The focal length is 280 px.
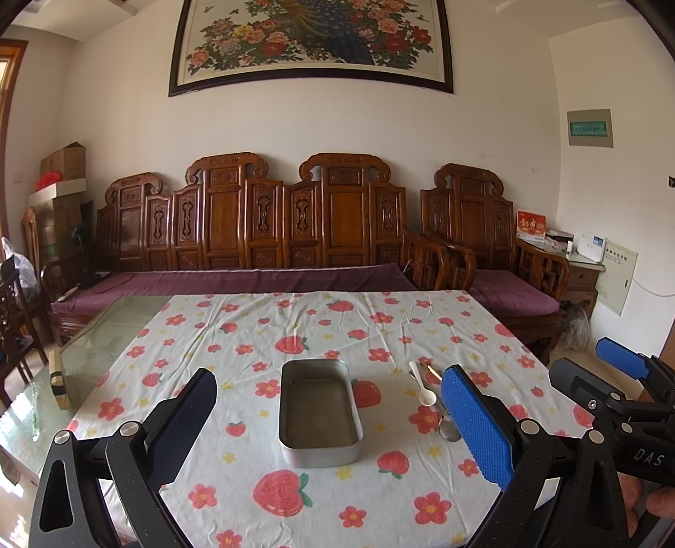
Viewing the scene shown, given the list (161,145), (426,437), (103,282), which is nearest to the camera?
(426,437)

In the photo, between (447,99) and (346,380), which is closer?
(346,380)

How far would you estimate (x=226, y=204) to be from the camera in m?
1.493

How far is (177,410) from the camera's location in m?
0.074

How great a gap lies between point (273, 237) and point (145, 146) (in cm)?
113.4

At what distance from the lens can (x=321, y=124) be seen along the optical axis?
1.463 metres

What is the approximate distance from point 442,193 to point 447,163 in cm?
21.4

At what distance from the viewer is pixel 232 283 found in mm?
1311

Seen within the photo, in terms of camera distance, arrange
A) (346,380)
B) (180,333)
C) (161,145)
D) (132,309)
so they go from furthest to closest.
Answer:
(161,145)
(132,309)
(180,333)
(346,380)

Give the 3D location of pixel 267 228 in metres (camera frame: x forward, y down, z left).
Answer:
(1.525, -0.261, 0.391)

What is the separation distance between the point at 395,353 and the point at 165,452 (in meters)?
0.611

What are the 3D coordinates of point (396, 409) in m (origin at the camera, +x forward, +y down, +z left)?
(0.458, 0.245, -0.109)

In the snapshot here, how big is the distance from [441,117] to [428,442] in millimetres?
1745

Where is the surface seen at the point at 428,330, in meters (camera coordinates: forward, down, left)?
(0.725, 0.153, -0.250)

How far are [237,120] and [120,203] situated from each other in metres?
0.974

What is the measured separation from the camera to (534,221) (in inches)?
62.53

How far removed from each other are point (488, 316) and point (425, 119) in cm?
128.9

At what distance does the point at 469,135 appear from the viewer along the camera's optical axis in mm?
1508

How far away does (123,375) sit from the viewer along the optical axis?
1.545 ft

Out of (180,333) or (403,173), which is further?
(403,173)

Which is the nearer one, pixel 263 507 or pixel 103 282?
pixel 263 507

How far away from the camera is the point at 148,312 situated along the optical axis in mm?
758

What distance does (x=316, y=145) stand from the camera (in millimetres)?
1499
